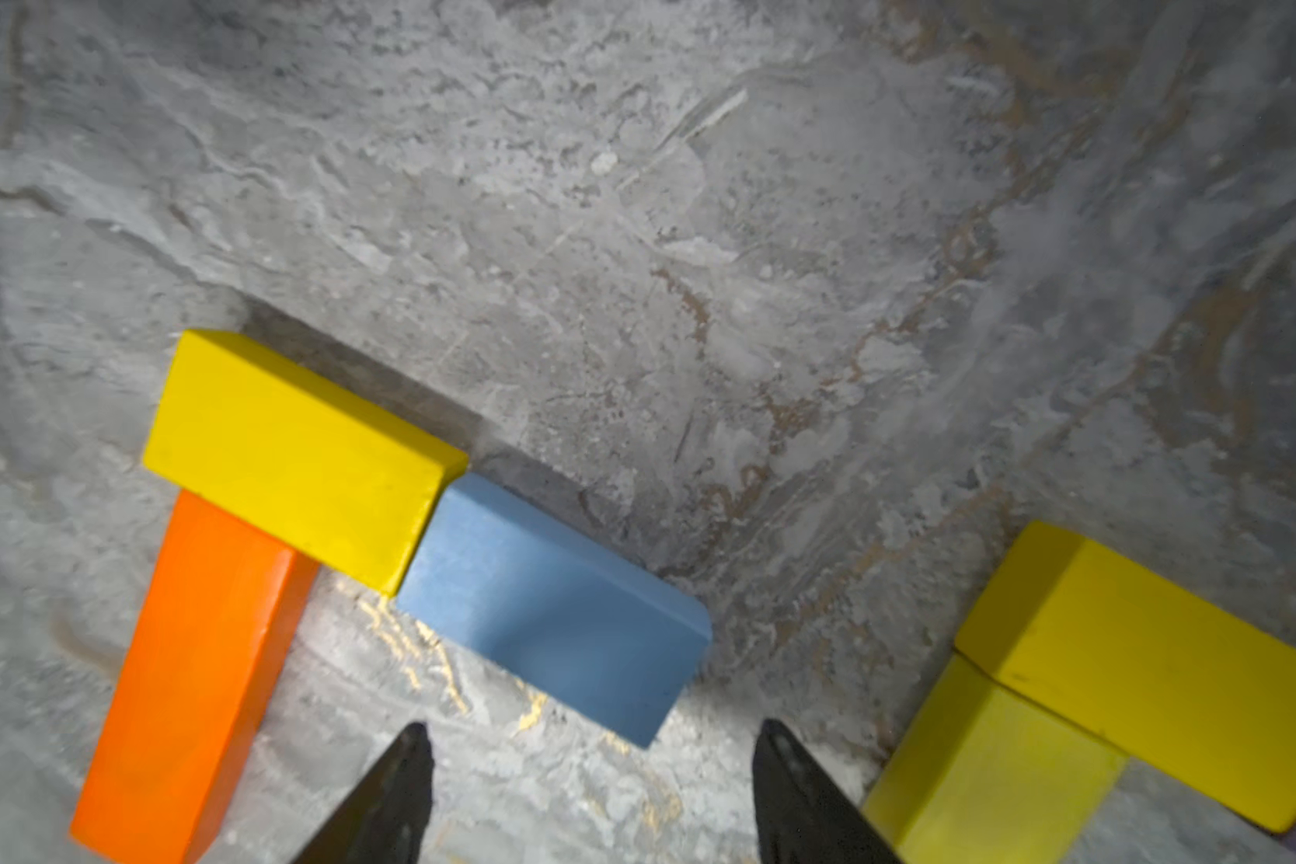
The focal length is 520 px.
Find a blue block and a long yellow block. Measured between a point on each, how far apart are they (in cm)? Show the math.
Blue block: at (552, 605), depth: about 10.5 cm
Long yellow block: at (987, 792), depth: about 10.3 cm
Difference in the image plane: about 9.2 cm
Depth difference = 10.5 - 10.3 = 0.2 cm
Distance = sqrt(difference in the image plane^2 + depth difference^2) = sqrt(9.2^2 + 0.2^2) = 9.2 cm
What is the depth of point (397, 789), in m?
0.079
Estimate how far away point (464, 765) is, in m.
0.130
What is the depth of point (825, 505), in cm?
11.4
